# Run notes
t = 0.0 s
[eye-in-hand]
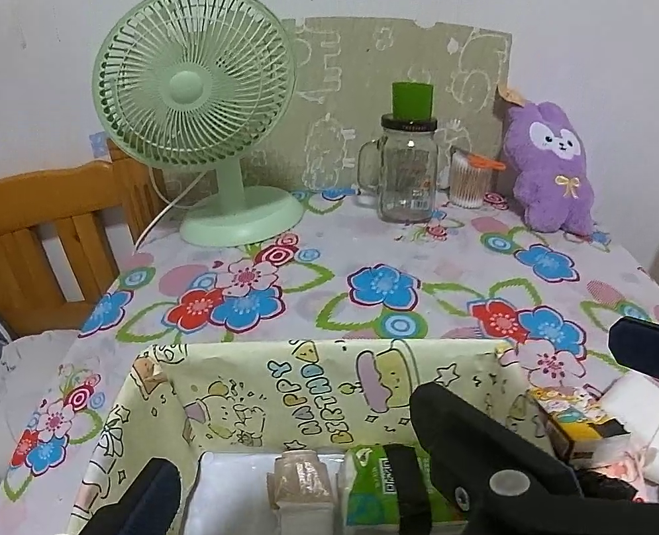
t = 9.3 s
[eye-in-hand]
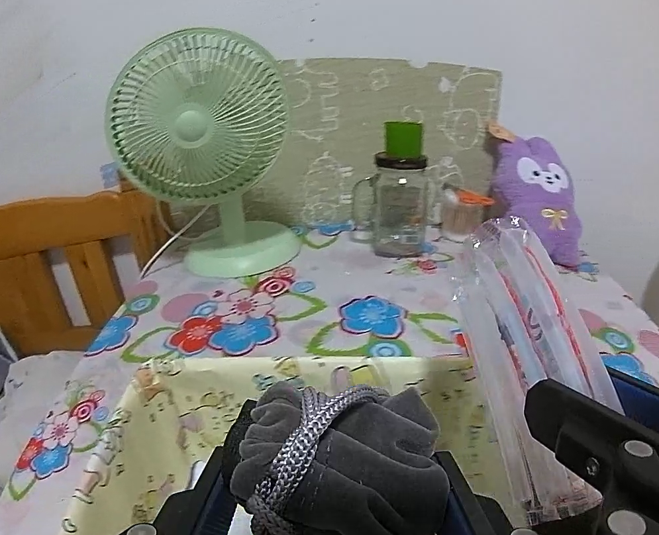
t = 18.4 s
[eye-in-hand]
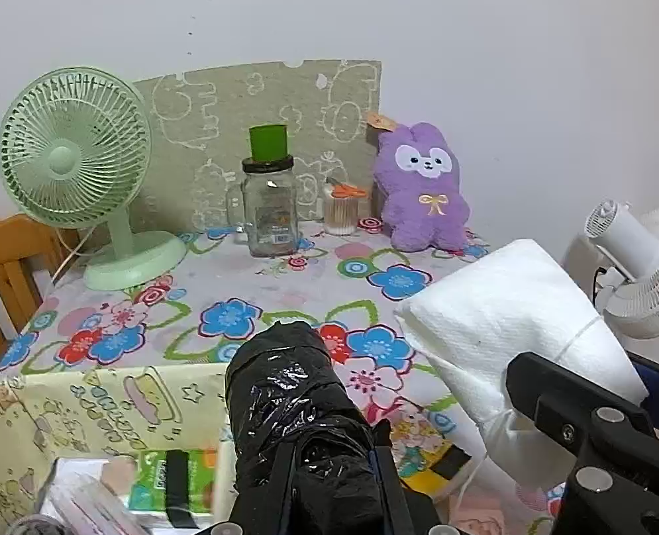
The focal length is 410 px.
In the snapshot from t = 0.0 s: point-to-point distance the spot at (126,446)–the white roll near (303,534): 10.1 cm.
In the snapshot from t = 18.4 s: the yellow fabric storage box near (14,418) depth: 22.1 cm.
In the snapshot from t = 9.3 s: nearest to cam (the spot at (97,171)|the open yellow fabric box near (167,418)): The open yellow fabric box near (167,418).
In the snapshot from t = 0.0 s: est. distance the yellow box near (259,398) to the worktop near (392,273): 25.7 cm.
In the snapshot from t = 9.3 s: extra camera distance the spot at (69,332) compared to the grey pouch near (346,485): 67.7 cm.
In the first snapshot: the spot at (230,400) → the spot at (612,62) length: 77.4 cm.
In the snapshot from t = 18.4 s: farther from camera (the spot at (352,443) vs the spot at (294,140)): The spot at (294,140).
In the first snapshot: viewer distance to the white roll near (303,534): 17.8 cm.
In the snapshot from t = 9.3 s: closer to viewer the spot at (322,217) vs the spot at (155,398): The spot at (155,398).
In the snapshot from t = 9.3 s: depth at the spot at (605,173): 63.8 cm.
